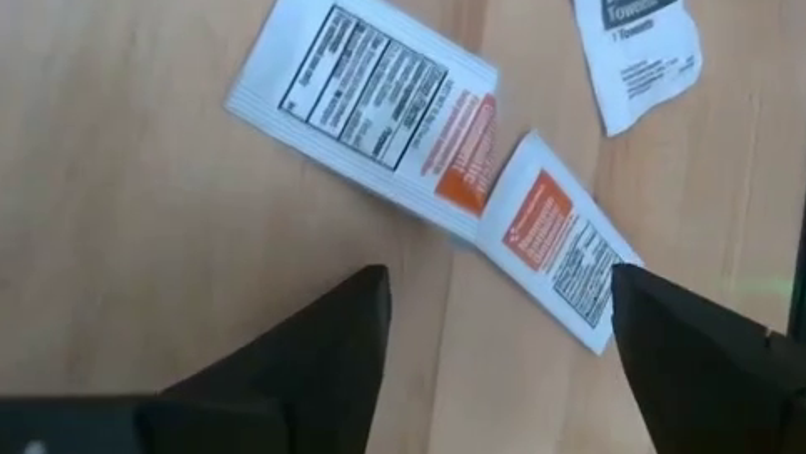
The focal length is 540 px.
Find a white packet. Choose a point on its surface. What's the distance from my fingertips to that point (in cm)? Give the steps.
Where the fingertips would meet: at (505, 293), depth ≈ 11.0 cm
White packet: at (359, 87), depth ≈ 10.3 cm
Forward = object depth - fingertip depth = 10.3 - 11.0 = -0.7 cm
Right of the fingertips ≈ -2.8 cm
Down from the fingertips ≈ -4.0 cm
Straight-line distance = √(forward² + right² + down²) = √((-0.7)² + (-2.8)² + (-4.0)²) = 4.9 cm
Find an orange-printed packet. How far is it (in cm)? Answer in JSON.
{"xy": [553, 242], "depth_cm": 13.8}
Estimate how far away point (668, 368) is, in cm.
8.3
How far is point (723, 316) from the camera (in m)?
0.08
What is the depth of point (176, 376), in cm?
8.9
